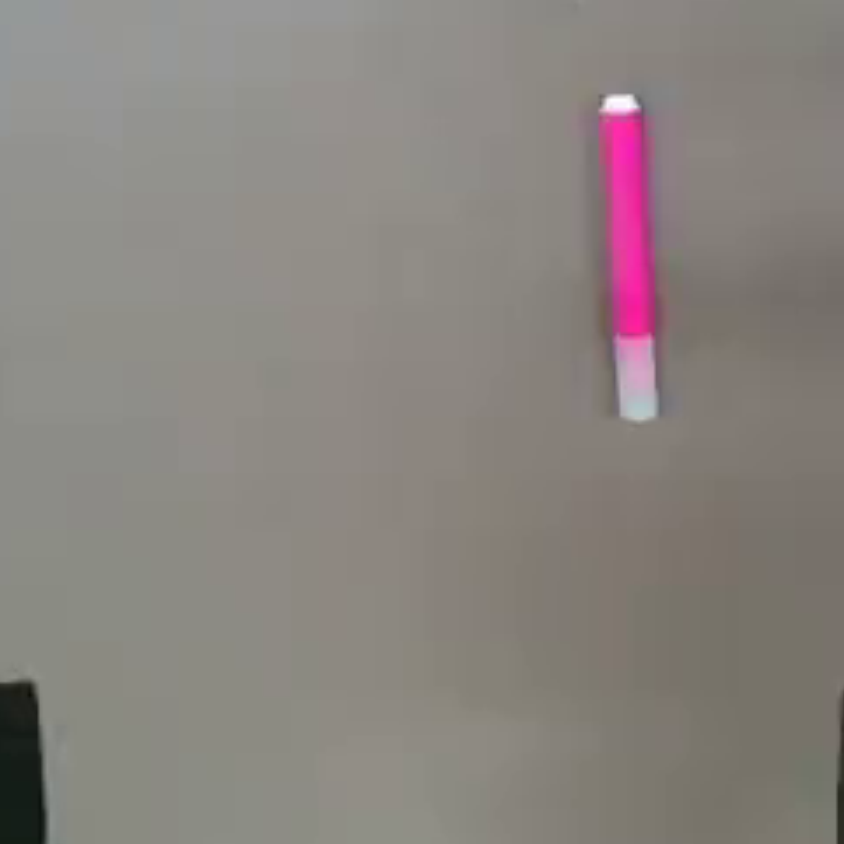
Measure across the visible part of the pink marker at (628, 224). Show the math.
Actual span ≈ 13.4 cm
Edge pixels: (622, 95), (639, 420)
Span in the image = √((639 - 622)² + (420 - 95)²) = 325 px
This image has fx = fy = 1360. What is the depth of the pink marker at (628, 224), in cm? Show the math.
Depth = focal length · actual span / span in the image = 1360 · 13.4 / 325 = 56.1 cm
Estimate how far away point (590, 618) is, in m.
0.591
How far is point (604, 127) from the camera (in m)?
0.539
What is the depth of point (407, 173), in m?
0.548
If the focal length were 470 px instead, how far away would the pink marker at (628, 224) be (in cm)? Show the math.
Depth = focal length · actual span / span in the image = 470 · 13.4 / 325 = 19.4 cm
